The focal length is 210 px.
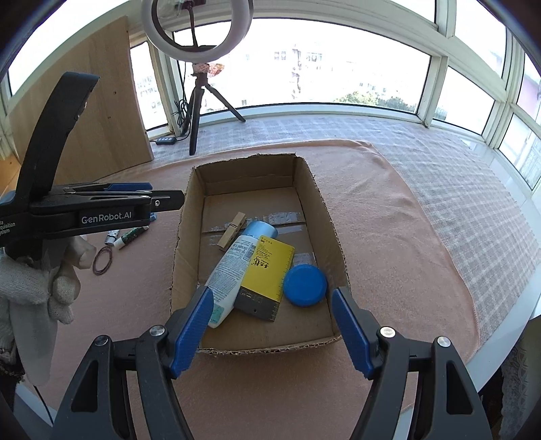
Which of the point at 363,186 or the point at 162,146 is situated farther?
the point at 162,146

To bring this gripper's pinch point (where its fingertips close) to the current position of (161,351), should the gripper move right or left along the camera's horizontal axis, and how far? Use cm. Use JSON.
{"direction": "left", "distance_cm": 4.3}

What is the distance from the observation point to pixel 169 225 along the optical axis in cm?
31.0

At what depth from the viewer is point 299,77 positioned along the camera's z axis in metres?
0.481

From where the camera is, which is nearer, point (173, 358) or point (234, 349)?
point (173, 358)

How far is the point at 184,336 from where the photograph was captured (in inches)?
2.85

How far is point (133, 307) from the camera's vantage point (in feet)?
0.757

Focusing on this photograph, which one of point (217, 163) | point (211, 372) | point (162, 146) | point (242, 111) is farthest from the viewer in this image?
point (242, 111)

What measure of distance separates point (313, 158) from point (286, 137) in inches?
4.24

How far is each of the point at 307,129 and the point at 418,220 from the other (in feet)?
1.154

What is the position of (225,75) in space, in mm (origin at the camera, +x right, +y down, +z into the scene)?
(-129, -447, 449)

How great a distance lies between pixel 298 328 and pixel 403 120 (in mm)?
791

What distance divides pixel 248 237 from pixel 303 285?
0.284 feet

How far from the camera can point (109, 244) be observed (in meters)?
0.287

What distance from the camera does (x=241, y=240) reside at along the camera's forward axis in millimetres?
251

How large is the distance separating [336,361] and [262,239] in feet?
0.550

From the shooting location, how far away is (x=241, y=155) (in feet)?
1.352

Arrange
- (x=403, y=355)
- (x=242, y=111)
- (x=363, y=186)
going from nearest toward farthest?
(x=403, y=355), (x=363, y=186), (x=242, y=111)

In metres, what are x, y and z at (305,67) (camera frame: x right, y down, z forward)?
(0.100, -0.486, 0.458)

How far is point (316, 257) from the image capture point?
26.3 cm

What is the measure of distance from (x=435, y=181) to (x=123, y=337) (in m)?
0.670

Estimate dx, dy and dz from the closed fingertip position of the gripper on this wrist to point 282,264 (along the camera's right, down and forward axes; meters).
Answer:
(0.012, -0.001, 0.120)

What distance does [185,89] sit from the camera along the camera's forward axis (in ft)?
1.416

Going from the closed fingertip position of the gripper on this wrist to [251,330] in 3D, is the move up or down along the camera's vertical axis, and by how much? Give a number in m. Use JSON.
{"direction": "down", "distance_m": 0.070}

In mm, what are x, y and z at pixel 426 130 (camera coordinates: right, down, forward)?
(590, -399, 556)

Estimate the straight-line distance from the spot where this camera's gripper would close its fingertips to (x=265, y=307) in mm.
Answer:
101
